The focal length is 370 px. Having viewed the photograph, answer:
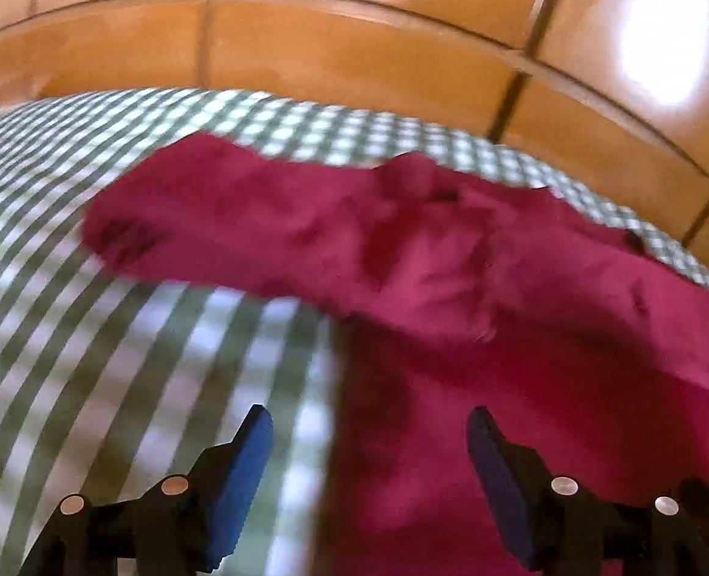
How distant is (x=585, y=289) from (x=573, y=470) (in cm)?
12.2

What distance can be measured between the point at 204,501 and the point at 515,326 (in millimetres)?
172

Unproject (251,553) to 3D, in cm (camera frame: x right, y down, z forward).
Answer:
(-3.6, 8.9, 10.1)

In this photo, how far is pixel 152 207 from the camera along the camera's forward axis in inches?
6.31

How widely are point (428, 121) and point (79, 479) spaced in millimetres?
462

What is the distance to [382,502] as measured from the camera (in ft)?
0.387

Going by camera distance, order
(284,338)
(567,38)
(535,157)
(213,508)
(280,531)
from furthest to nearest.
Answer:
1. (535,157)
2. (567,38)
3. (284,338)
4. (280,531)
5. (213,508)

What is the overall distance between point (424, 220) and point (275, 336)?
0.106 meters

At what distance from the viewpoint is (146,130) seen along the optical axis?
291mm

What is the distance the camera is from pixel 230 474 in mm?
78

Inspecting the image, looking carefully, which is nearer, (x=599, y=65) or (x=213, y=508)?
(x=213, y=508)

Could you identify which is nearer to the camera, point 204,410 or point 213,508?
point 213,508

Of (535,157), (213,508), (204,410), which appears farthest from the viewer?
(535,157)

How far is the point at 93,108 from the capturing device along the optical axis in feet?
1.037

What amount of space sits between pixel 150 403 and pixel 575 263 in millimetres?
253

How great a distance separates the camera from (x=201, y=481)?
0.074 m

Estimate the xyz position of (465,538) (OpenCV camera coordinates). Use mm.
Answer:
(40, 90, 110)

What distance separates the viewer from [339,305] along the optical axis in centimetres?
18.1

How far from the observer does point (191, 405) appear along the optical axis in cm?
13.6

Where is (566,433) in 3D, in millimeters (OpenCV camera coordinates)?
(99, 66, 145)

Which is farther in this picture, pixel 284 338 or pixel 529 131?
pixel 529 131

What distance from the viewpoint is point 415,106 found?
41.0 centimetres

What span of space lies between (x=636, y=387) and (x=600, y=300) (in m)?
0.063
